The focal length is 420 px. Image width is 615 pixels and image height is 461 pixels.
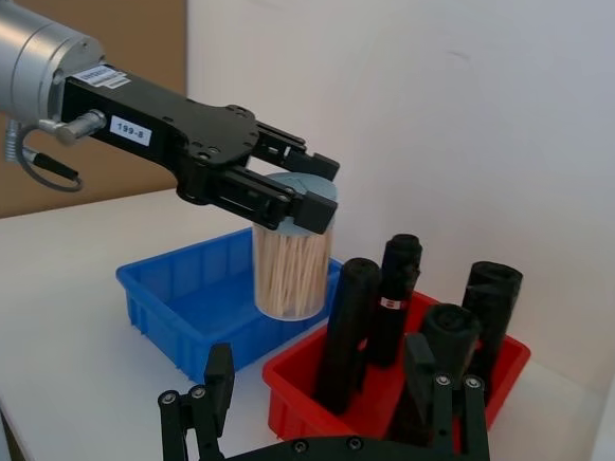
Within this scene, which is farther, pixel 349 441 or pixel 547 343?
pixel 547 343

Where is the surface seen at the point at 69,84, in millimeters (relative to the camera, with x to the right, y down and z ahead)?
(-116, -72, 201)

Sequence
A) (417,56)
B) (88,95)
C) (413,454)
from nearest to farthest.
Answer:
(413,454), (88,95), (417,56)

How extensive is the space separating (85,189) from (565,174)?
79.1 cm

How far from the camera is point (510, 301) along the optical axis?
380 mm

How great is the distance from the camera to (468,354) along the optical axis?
0.31m

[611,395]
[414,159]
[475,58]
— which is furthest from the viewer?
[414,159]

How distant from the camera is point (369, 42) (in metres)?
0.59

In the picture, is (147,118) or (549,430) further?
(549,430)

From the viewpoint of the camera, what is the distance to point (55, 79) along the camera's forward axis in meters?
0.20

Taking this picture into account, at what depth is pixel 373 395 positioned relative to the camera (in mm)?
450

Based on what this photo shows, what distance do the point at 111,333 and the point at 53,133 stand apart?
356 mm

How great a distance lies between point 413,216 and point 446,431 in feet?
1.65

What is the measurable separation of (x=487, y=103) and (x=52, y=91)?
46.6cm

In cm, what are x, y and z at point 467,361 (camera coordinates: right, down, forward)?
(11.9, 9.8, 31.2)

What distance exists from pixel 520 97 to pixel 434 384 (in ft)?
1.45

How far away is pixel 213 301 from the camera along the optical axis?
0.57 m

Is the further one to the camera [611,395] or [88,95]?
[611,395]

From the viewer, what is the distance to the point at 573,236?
1.553ft

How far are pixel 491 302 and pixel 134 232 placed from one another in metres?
0.57

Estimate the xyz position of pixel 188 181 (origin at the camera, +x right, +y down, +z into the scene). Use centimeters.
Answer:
(-5.6, -2.4, 19.8)

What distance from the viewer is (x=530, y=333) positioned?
21.10 inches

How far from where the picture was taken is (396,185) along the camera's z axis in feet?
2.02
